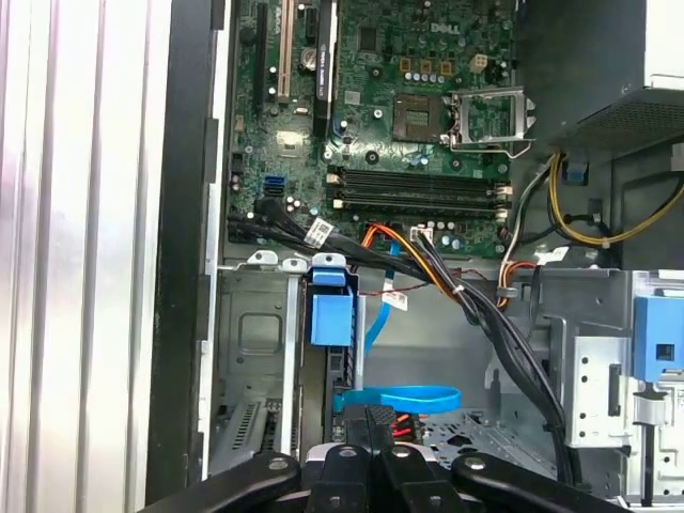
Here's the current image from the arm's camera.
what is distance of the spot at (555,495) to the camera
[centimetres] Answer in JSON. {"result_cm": 9.5}
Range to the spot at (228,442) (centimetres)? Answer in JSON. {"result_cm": 27.2}
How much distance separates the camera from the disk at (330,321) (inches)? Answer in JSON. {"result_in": 8.7}
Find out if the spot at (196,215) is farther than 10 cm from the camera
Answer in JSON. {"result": true}
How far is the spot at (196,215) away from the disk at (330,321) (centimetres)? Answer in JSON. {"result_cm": 8.5}
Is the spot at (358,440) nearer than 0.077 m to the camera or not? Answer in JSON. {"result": false}
